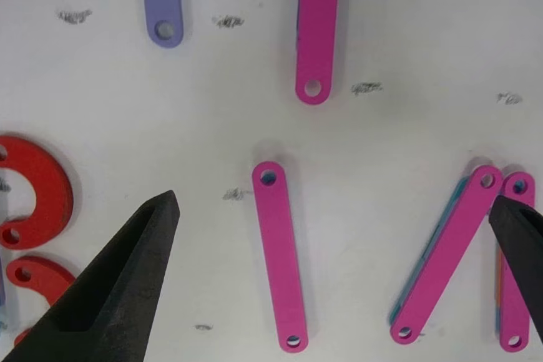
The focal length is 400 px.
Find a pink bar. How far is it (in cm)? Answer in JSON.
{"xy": [268, 176], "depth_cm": 24.5}
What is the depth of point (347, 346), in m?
0.287
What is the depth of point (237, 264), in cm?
26.3
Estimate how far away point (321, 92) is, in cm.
22.5
